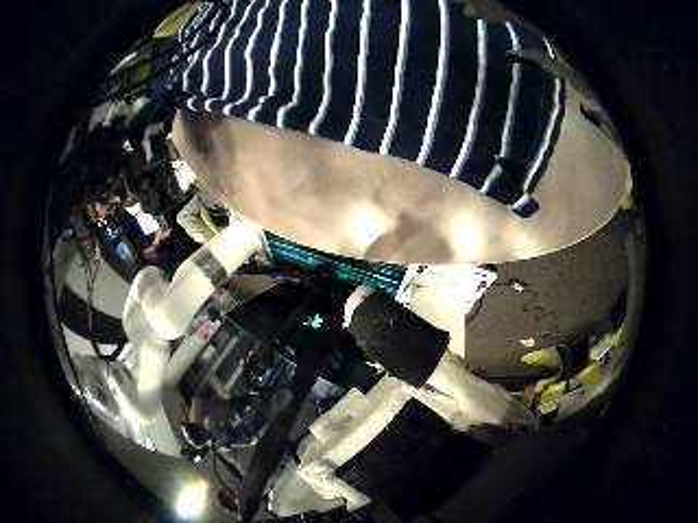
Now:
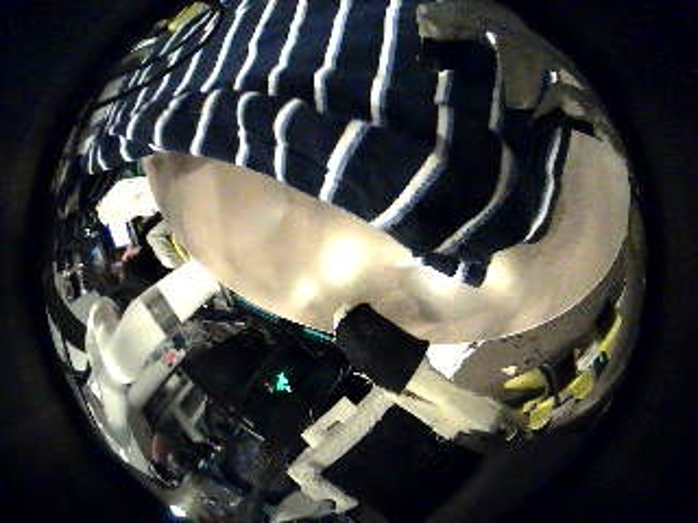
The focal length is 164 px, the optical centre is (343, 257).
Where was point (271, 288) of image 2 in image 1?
[314, 225]
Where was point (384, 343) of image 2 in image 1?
moved
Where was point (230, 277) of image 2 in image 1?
[278, 224]
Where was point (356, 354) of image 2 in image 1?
moved
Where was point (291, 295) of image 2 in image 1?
[330, 227]
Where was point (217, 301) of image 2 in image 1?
[258, 258]
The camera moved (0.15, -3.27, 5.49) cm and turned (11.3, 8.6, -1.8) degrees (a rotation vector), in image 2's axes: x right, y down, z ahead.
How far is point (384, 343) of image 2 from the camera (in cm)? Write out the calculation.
Same point in image 1: it moved, so can't triangulate
Estimated depth ≈ 9.6 cm
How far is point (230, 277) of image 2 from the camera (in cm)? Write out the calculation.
Same point in image 1: (278, 224)
Lens distortion: too large to triangulate
Estimated depth ≈ 17.2 cm
